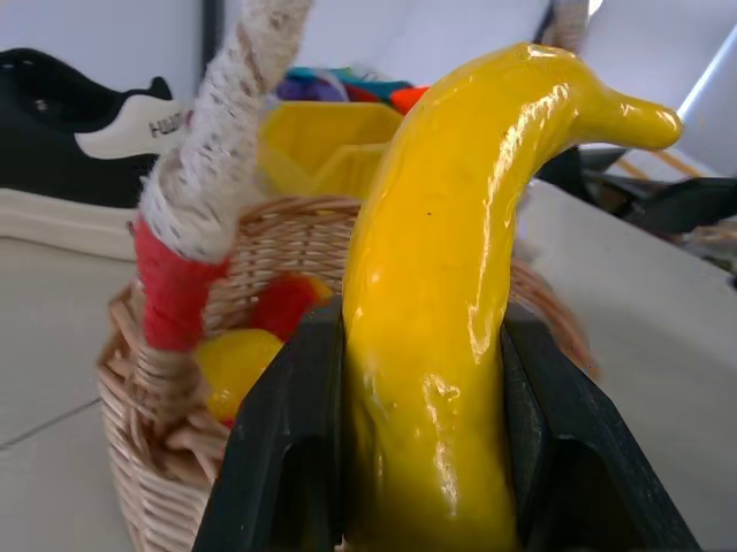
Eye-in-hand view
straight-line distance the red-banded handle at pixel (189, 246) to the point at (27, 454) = 7.2 inches
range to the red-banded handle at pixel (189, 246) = 3.9 inches
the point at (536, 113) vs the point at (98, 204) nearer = the point at (536, 113)
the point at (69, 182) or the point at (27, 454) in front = the point at (27, 454)
